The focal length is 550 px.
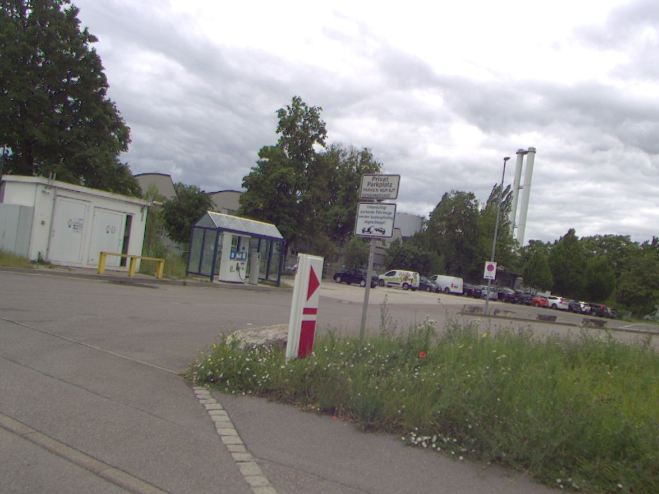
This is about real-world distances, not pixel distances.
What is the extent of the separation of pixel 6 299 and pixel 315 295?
8.32 m

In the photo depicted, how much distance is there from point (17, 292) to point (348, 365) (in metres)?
10.9

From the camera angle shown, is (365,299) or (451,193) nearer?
(365,299)

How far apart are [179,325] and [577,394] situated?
8088 mm

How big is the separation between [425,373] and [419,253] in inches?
2283

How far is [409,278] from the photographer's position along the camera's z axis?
2072 inches

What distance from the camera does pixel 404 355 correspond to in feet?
20.2

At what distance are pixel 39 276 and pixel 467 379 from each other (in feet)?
57.2

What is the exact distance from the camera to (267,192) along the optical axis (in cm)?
4377

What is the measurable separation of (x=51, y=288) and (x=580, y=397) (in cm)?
1486

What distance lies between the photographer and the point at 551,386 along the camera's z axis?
5.21 m

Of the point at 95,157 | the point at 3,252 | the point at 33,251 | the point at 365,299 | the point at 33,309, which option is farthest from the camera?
the point at 365,299

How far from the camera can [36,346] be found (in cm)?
754

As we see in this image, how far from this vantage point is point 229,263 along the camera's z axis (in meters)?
27.2

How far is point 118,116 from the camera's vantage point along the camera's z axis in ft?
111

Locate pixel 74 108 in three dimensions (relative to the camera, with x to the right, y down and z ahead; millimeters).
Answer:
(-13181, -6895, 30572)

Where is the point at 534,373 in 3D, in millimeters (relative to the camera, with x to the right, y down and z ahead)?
(2105, 1245, 5471)

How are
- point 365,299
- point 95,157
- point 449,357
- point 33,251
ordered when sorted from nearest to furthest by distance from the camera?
point 449,357
point 33,251
point 95,157
point 365,299

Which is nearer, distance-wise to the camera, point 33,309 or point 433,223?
point 33,309

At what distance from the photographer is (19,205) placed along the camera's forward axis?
2250cm

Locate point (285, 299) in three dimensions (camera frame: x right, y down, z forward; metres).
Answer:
(-1.85, 2.23, 24.30)

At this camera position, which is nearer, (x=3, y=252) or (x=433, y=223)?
(x=3, y=252)

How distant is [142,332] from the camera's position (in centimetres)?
962
